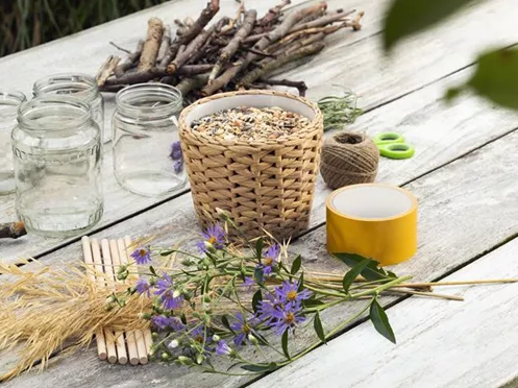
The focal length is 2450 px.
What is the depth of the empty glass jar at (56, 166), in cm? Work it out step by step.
Edge pixels: (54, 97), (59, 238)
True span across the view ≈ 13.6 cm
Span in pixels = sqrt((59 - 54)^2 + (238 - 97)^2) = 141 px
Depth = focal length * true span / span in pixels = 2450 * 13.6 / 141 = 236.3 cm
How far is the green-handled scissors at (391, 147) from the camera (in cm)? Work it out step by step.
Edge pixels: (375, 145), (413, 147)
True span across the view ≈ 3.8 cm
Span in pixels = sqrt((413 - 375)^2 + (147 - 145)^2) = 38 px
Depth = focal length * true span / span in pixels = 2450 * 3.8 / 38 = 245.0 cm
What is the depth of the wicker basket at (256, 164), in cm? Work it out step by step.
Edge pixels: (248, 89), (248, 239)
True span across the view ≈ 14.1 cm
Span in pixels = 239 - 89 = 150 px
Depth = focal length * true span / span in pixels = 2450 * 14.1 / 150 = 230.3 cm
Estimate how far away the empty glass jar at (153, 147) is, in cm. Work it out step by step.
Edge pixels: (146, 83), (150, 197)
True span across the view ≈ 11.4 cm
Span in pixels = sqrt((150 - 146)^2 + (197 - 83)^2) = 114 px
Depth = focal length * true span / span in pixels = 2450 * 11.4 / 114 = 245.0 cm
